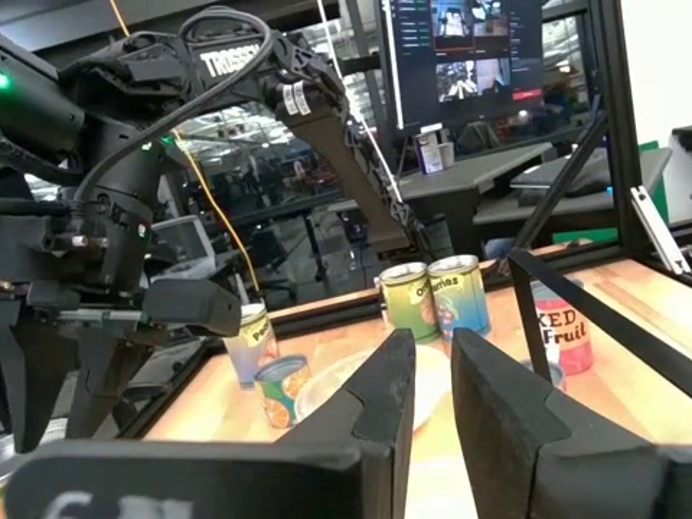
Between the surface at (103, 306) and the surface at (142, 423), the greater distance from the camera belongs to the surface at (142, 423).
The camera's distance to the surface at (623, 260) comes out to 28.3 inches.
Between the surface at (561, 290) and the surface at (532, 82), the one closer to the camera is the surface at (561, 290).
